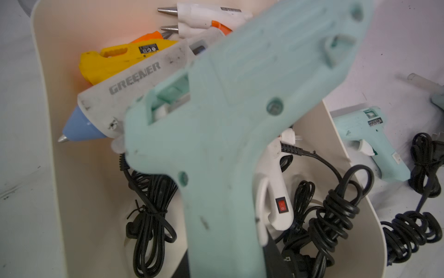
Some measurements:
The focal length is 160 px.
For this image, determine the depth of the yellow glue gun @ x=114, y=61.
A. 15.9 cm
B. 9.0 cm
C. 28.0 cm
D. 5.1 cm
A
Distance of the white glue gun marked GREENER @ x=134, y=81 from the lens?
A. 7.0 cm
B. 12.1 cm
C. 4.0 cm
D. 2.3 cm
B
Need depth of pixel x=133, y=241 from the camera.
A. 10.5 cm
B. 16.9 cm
B
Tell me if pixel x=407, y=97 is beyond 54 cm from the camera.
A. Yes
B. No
B
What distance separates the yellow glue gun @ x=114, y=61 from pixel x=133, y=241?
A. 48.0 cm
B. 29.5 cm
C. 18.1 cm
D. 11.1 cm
C
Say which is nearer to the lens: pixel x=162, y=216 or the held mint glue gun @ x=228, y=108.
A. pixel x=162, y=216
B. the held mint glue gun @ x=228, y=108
B
